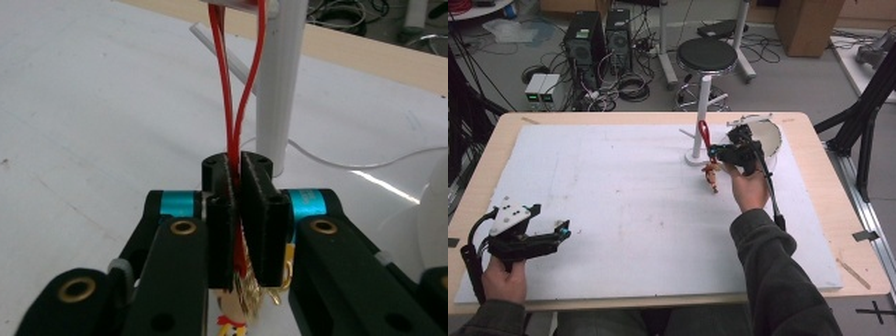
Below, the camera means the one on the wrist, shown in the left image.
Q1. How far apart, point to point, are the white post at pixel (282, 84) and the spot at pixel (147, 218)?
A1. 97 millimetres

Q2. What is the distance between the camera and the spot at pixel (135, 79)?
A2. 303 millimetres

Q3. How far away does the white post at pixel (282, 84) sit from the point where this was shot?
A3. 148 millimetres

Q4. depth of the spot at pixel (297, 304)
A4. 75 millimetres

Q5. Which sits closer to the camera, the spot at pixel (60, 162) or the spot at pixel (147, 218), in this frame?
A5. the spot at pixel (147, 218)

Q6. How much more distant than the spot at pixel (276, 242) is the spot at pixel (301, 178)?
A6. 132 millimetres

Q7. How much distance lies between the spot at pixel (297, 304) and the spot at pixel (60, 162), point to point?
A7. 240 millimetres

